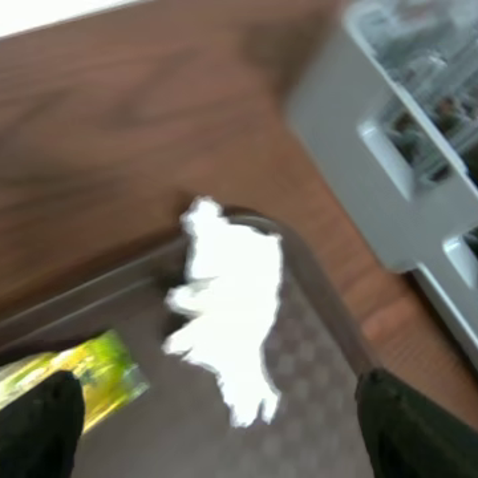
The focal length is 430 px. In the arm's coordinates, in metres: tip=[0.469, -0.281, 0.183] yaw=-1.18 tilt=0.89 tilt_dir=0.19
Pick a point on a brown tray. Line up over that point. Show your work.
Brown tray: at (167, 437)
Going straight down, the gripper lands at: (140, 412)
Error right in the image ≈ 0.017 m
Error up in the image ≈ -0.014 m
Image right, in the arm's axes = (cos(yaw), sin(yaw)) = (cos(-1.18), sin(-1.18)) = (0.381, -0.925)
Image up, in the arm's axes = (-sin(yaw), cos(yaw)) = (0.925, 0.381)
Move = error right * image right + error up * image up = 0.017 * (0.381, -0.925) + (-0.014) * (0.925, 0.381) = (-0.006, -0.021) m
New position = tip + move = (0.469, -0.281) + (-0.006, -0.021) = (0.463, -0.302) m
Length of the move = sqrt((-0.006)^2 + (-0.021)^2) = 0.022 m
Lined up before the move (within 0.02 m)? 0.022 >= 0.02, so no
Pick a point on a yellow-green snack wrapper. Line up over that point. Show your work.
Yellow-green snack wrapper: at (105, 371)
Going straight down, the gripper lands at: (140, 412)
Error right in the image ≈ -0.023 m
Error up in the image ≈ 0.023 m
Image right, in the arm's axes = (cos(yaw), sin(yaw)) = (cos(-1.18), sin(-1.18)) = (0.381, -0.925)
Image up, in the arm's axes = (-sin(yaw), cos(yaw)) = (0.925, 0.381)
Move = error right * image right + error up * image up = -0.023 * (0.381, -0.925) + 0.023 * (0.925, 0.381) = (0.013, 0.030) m
New position = tip + move = (0.469, -0.281) + (0.013, 0.030) = (0.482, -0.251) m
Length of the move = sqrt(0.013^2 + 0.030^2) = 0.033 m
Lined up before the move (within 0.02 m)? 0.033 >= 0.02, so no
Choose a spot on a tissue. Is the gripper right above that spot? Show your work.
Tissue: at (227, 299)
Going straight down, the gripper lands at: (140, 412)
Error right in the image ≈ 0.047 m
Error up in the image ≈ 0.067 m
Image right, in the arm's axes = (cos(yaw), sin(yaw)) = (cos(-1.18), sin(-1.18)) = (0.381, -0.925)
Image up, in the arm's axes = (-sin(yaw), cos(yaw)) = (0.925, 0.381)
Move = error right * image right + error up * image up = 0.047 * (0.381, -0.925) + 0.067 * (0.925, 0.381) = (0.080, -0.018) m
New position = tip + move = (0.469, -0.281) + (0.080, -0.018) = (0.549, -0.299) m
Length of the move = sqrt(0.080^2 + (-0.018)^2) = 0.082 m
Lined up (within 0.02 m)? 0.082 >= 0.02, so no
